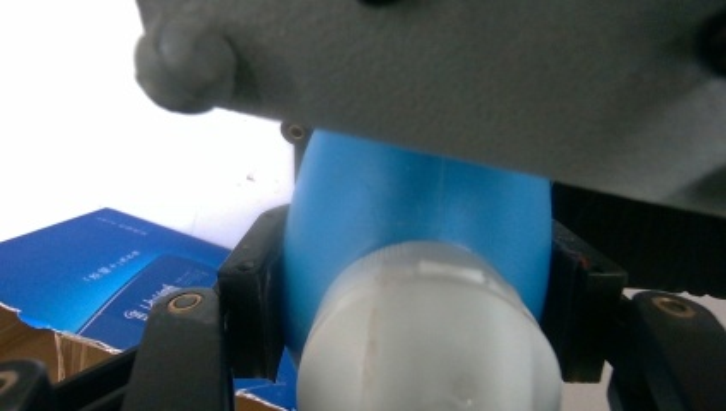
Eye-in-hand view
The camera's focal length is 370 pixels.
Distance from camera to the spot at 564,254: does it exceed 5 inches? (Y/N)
N

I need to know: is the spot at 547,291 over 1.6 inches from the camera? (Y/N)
Y

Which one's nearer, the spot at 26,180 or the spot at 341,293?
the spot at 341,293

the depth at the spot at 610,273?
2.8 inches

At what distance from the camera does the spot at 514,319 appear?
2.3 inches

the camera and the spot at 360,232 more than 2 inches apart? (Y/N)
Y

